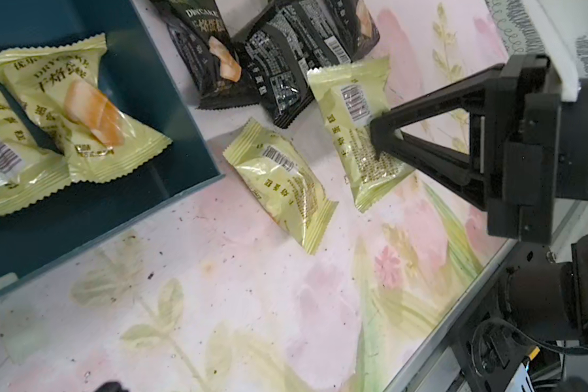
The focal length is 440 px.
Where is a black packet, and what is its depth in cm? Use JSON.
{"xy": [188, 10], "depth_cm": 27.1}
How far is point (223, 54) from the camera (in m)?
0.28
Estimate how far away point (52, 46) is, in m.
0.24
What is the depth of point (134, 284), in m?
0.23
